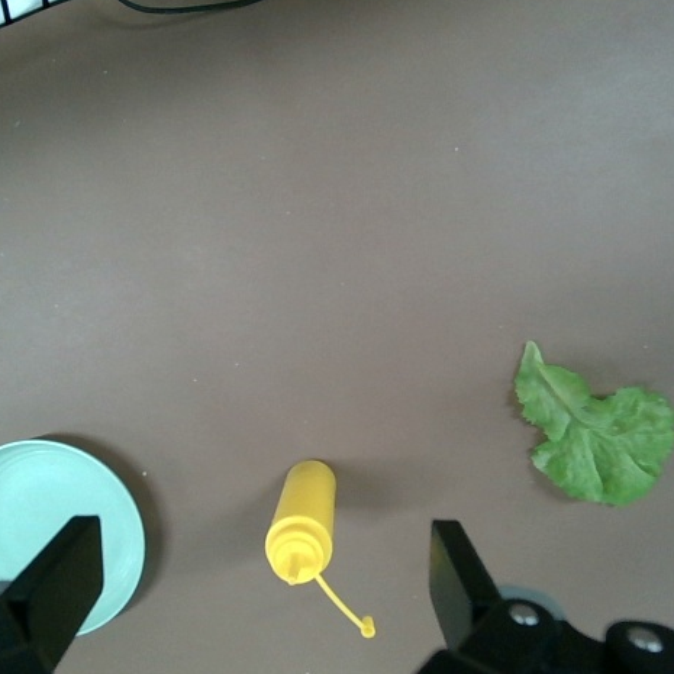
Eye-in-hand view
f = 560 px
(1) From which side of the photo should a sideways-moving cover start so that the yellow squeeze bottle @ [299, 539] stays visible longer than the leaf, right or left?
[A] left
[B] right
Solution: B
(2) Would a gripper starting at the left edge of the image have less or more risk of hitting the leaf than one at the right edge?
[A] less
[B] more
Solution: A
